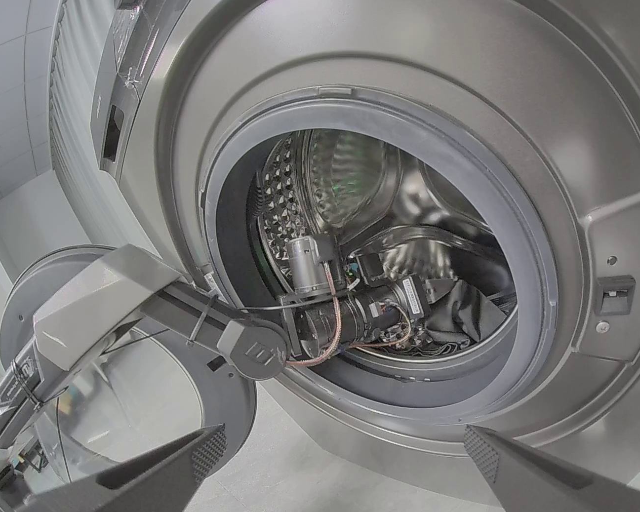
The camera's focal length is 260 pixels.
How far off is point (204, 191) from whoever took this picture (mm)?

Roughly 223 millimetres

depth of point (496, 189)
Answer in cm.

Roughly 9.9 centimetres

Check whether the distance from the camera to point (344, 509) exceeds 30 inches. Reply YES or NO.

NO

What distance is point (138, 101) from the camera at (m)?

Roughly 0.198 metres

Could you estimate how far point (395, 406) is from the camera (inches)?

Roughly 9.6 inches

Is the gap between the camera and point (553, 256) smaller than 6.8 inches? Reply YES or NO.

YES

